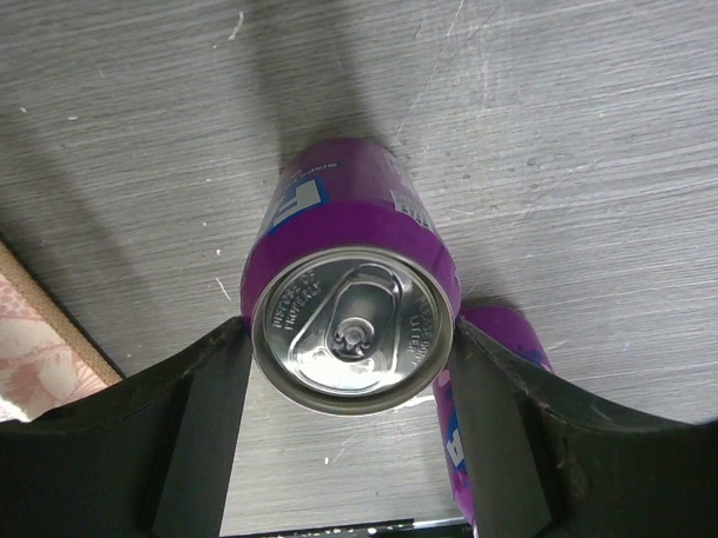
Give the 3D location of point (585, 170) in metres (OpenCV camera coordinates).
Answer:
(0.111, -0.048, 0.226)

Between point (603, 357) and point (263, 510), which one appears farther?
point (263, 510)

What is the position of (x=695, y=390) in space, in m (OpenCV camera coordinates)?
(0.230, 0.083, 0.315)

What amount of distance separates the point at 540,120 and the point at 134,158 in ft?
0.629

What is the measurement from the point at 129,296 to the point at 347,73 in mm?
175

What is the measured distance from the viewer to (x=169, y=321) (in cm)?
27.6

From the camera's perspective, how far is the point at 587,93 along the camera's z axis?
0.206 m

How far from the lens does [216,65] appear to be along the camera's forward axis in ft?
0.649

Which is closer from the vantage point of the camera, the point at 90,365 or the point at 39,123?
the point at 39,123

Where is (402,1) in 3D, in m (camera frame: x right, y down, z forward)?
(0.018, -0.108, 0.186)

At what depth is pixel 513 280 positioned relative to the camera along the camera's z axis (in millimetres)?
262

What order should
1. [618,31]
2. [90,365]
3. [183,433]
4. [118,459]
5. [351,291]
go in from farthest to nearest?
[90,365]
[618,31]
[351,291]
[183,433]
[118,459]

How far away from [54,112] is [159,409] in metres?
0.190

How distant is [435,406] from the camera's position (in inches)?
12.64

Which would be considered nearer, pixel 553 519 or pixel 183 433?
pixel 553 519

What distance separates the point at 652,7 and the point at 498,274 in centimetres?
13.8

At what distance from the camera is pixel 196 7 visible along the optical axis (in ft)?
0.610

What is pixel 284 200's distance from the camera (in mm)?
154

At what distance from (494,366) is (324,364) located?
2.12 inches

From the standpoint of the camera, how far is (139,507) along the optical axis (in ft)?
0.242

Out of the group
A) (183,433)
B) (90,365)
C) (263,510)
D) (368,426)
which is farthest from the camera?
(263,510)

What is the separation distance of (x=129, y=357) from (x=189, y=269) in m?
0.085

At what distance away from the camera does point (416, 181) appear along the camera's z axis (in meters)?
0.229
